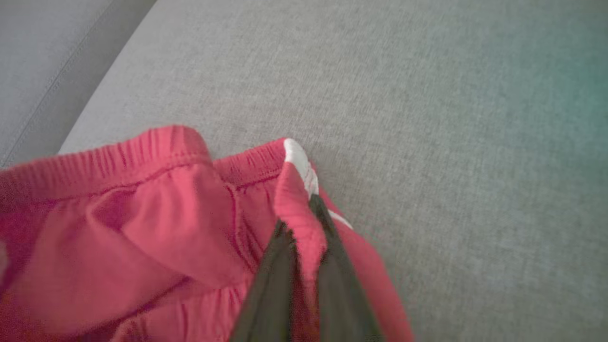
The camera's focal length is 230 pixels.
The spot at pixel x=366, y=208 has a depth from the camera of 109 mm.
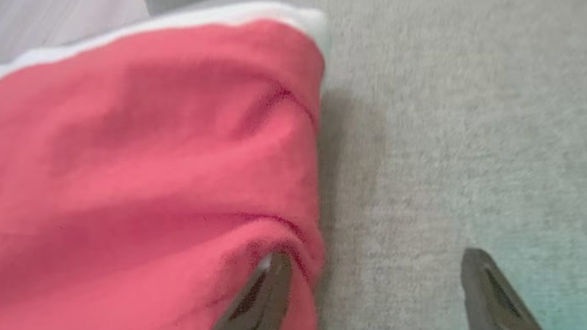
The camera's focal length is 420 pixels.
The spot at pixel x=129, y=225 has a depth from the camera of 117 mm.
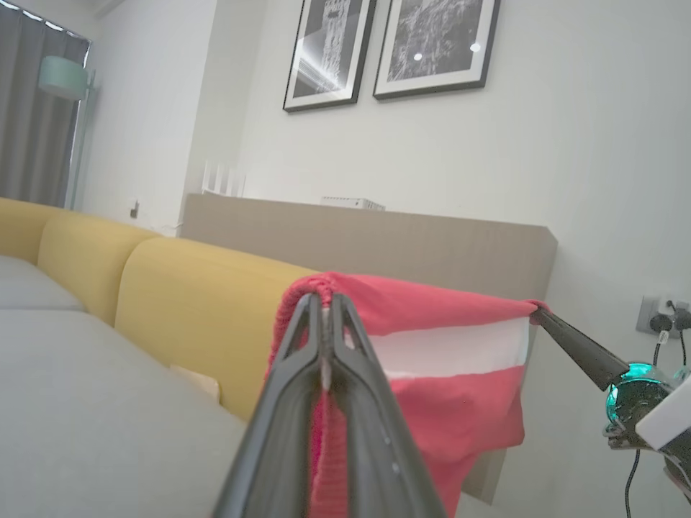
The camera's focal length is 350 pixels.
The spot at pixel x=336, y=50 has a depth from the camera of 1533 mm.
